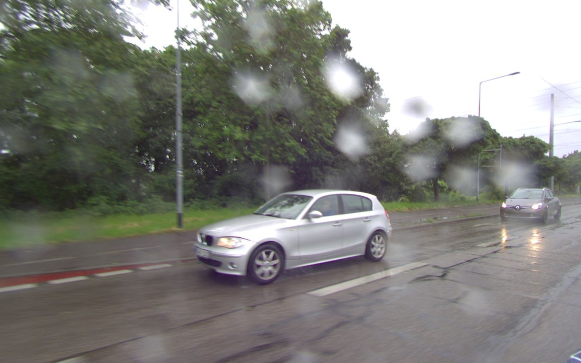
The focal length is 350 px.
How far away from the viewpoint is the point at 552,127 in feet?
129

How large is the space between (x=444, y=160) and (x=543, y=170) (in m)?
21.4

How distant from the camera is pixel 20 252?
7550mm

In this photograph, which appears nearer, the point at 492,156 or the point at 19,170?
the point at 19,170

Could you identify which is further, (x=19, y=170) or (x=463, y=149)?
(x=463, y=149)

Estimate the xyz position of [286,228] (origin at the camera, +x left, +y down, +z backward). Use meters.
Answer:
(0.06, 0.73, -5.69)

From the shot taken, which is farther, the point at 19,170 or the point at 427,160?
the point at 427,160

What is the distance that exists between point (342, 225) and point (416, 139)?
17224mm

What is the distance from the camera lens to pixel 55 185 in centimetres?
1528

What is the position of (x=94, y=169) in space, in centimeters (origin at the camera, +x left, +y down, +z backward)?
(816, -48, -1486)

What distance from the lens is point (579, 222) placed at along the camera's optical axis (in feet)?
46.0

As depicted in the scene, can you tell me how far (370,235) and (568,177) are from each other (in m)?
55.4

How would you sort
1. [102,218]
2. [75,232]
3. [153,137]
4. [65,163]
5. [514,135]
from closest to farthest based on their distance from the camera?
[75,232] → [102,218] → [65,163] → [153,137] → [514,135]

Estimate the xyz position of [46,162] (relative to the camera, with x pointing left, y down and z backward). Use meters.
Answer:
(9.23, -0.69, -13.59)

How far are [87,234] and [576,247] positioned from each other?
39.4ft

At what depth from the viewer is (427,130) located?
21.8 meters

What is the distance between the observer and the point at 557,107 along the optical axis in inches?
1537

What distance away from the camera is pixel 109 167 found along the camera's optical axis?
51.8ft

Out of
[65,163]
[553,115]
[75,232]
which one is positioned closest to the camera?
[75,232]

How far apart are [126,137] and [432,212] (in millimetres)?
17792

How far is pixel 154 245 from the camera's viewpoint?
8340 mm

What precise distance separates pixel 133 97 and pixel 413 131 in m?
16.2

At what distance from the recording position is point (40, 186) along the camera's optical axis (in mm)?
14356
